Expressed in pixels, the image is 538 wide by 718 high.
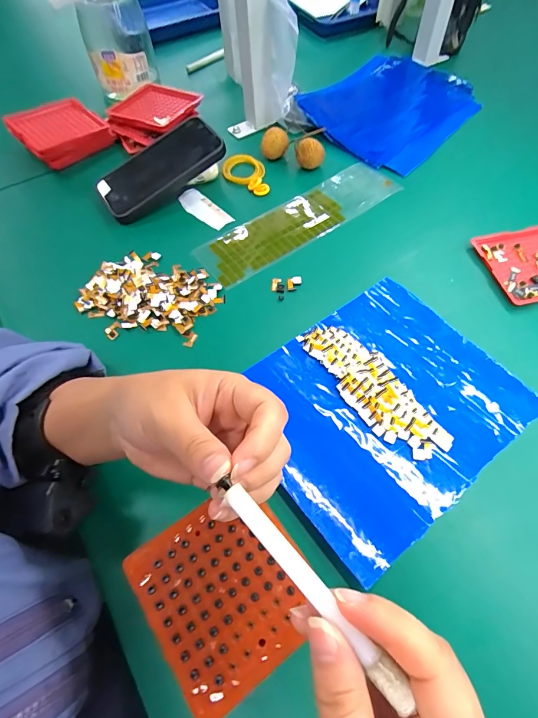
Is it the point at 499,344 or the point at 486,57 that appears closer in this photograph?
the point at 499,344

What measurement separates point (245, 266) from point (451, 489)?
0.972 ft

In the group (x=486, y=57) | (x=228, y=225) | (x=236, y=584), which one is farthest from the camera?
(x=486, y=57)

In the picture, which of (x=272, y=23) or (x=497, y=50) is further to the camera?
(x=497, y=50)

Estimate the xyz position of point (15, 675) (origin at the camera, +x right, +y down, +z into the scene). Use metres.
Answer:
(-0.127, 0.159, 0.180)

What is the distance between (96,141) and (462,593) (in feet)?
2.118

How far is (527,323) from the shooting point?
36.7cm

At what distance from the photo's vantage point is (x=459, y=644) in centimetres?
23.8

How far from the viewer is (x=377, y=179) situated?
0.485 meters

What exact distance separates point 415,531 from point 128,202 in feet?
1.483

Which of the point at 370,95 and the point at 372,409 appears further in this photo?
the point at 370,95

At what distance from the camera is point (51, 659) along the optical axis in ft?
0.639

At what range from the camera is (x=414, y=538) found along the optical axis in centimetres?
26.6

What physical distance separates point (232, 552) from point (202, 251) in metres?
0.327

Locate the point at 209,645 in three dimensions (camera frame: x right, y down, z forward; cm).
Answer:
(-3.0, 14.6, 18.1)

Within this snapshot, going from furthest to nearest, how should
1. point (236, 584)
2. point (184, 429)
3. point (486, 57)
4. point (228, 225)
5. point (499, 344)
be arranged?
point (486, 57)
point (228, 225)
point (499, 344)
point (236, 584)
point (184, 429)

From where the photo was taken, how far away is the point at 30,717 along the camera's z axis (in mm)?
174

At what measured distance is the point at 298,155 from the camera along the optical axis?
0.491m

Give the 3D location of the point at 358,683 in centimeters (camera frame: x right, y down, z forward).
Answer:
(3.2, 11.5, 12.4)

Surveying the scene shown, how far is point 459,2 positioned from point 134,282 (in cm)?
65.4

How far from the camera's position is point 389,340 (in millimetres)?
357

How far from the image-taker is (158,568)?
198 mm

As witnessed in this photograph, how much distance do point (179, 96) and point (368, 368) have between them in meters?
0.494
